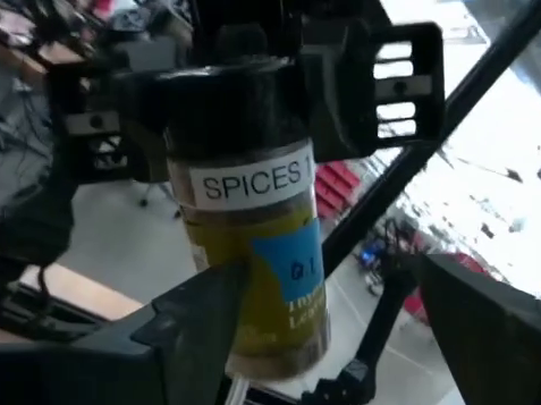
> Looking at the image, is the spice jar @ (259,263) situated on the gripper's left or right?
Left.
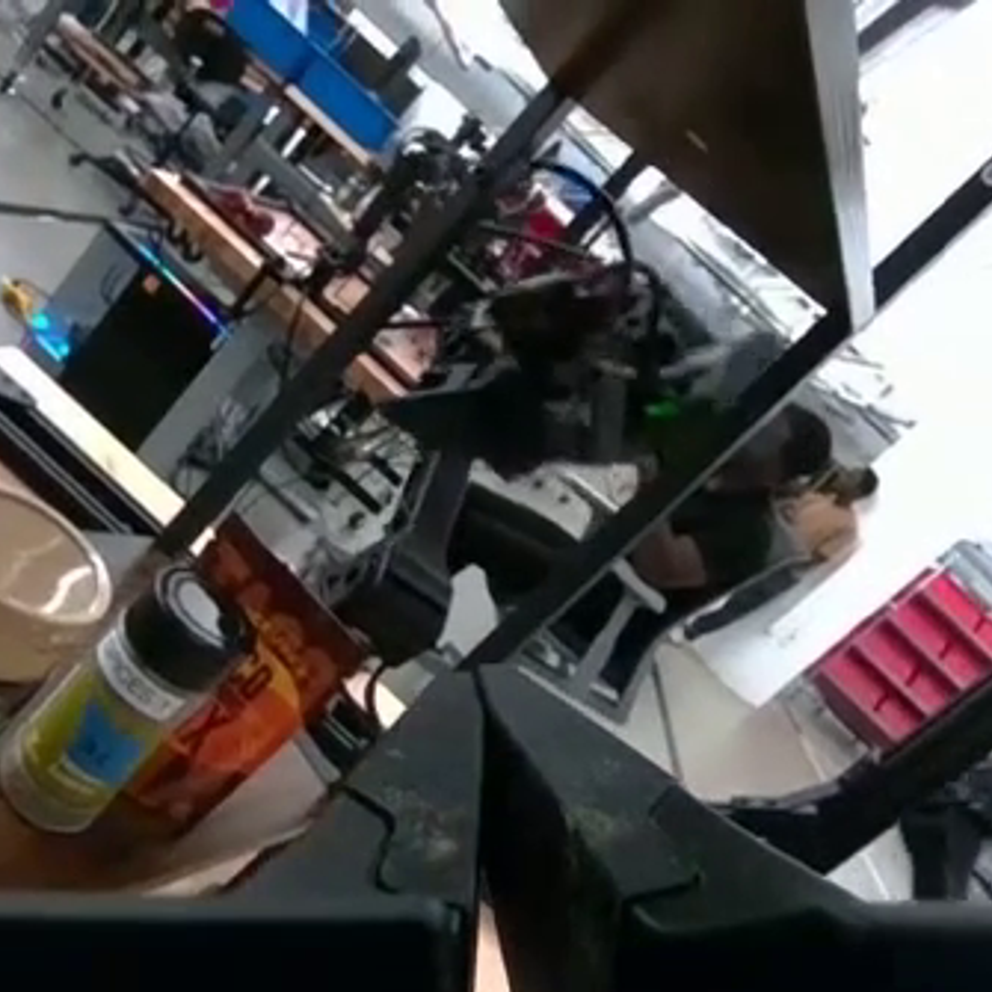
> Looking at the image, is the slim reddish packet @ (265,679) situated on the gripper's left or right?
Left.
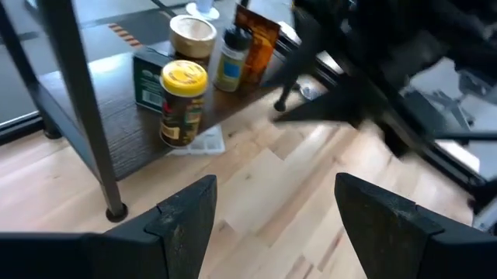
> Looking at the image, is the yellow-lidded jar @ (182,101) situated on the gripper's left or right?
Left.
